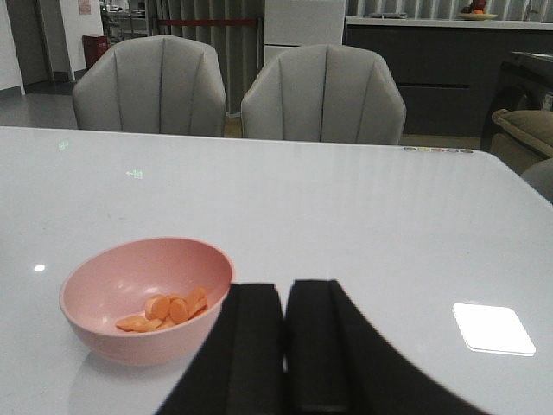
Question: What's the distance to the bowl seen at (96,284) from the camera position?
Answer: approx. 37.6 cm

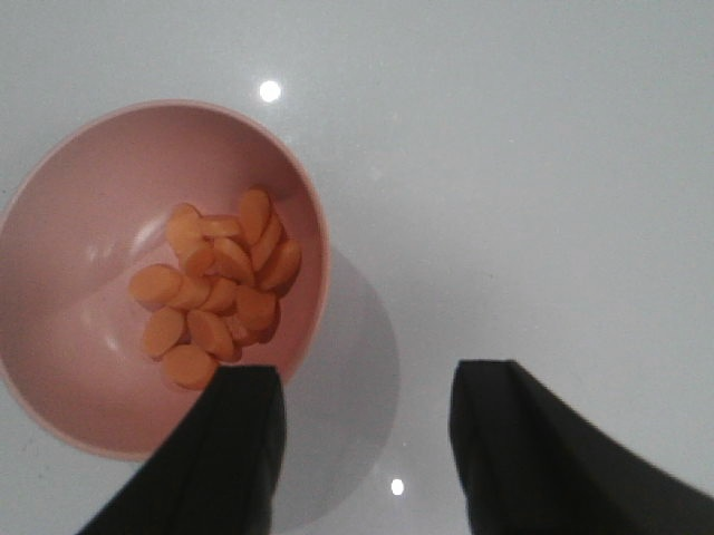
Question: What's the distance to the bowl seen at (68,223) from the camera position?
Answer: approx. 24.7 cm

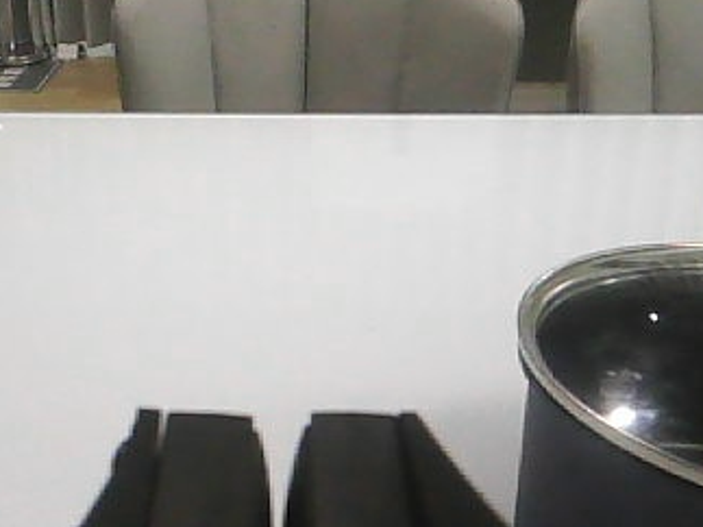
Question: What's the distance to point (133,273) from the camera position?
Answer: approx. 59.3 cm

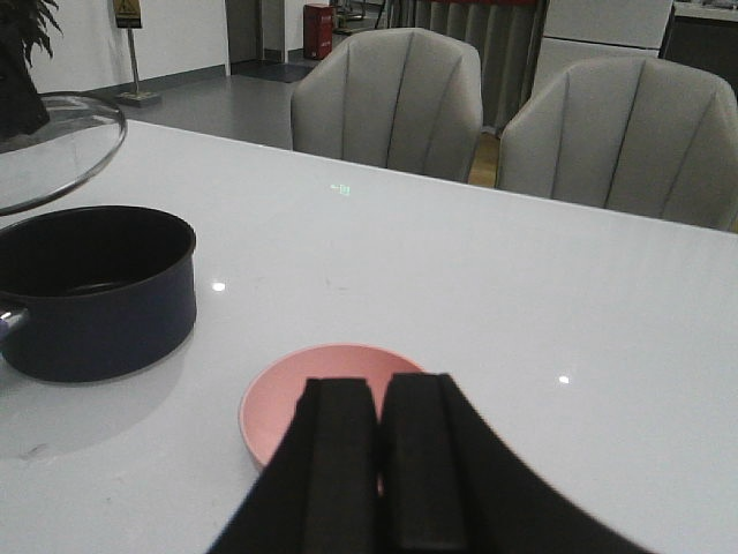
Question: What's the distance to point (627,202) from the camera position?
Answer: approx. 124.0 cm

